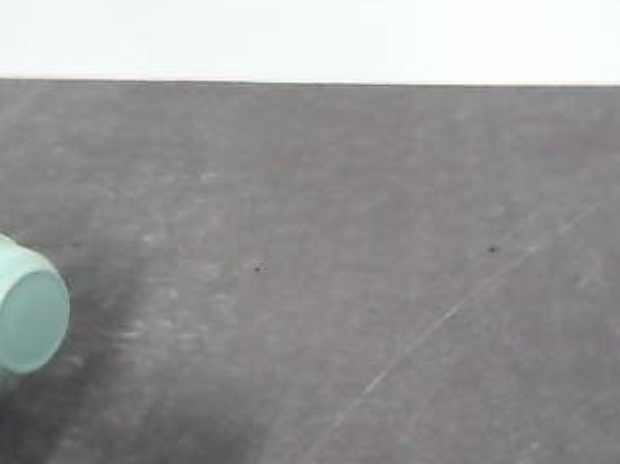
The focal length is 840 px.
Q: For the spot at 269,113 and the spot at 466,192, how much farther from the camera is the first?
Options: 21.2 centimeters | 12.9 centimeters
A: 12.9 centimeters
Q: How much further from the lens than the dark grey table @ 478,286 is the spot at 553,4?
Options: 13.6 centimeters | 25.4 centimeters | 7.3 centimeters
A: 25.4 centimeters
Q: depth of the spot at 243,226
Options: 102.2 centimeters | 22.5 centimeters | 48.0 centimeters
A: 48.0 centimeters
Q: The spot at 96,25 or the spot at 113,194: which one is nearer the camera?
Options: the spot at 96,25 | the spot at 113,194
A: the spot at 113,194
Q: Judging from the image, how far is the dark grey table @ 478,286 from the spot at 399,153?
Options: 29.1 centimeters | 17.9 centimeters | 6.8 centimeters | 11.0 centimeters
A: 17.9 centimeters
